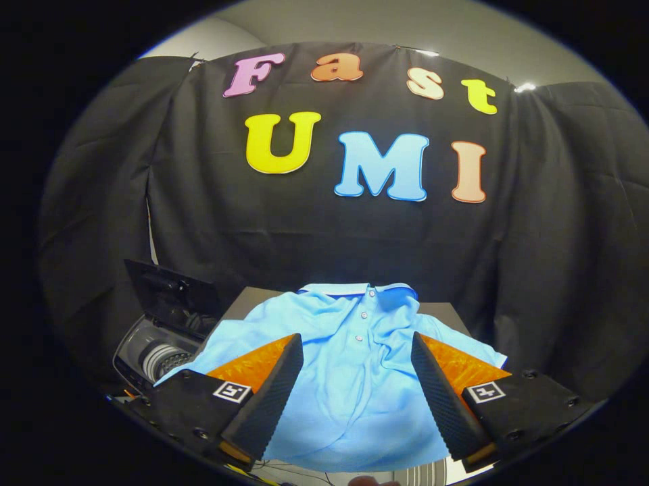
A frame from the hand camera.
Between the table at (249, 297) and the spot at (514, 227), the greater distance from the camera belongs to the spot at (514, 227).
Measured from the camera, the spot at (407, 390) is sixteen centimetres away.
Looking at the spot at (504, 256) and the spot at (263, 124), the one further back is the spot at (263, 124).
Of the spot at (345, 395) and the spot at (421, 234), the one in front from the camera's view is the spot at (345, 395).
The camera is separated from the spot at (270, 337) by twenty-three centimetres.
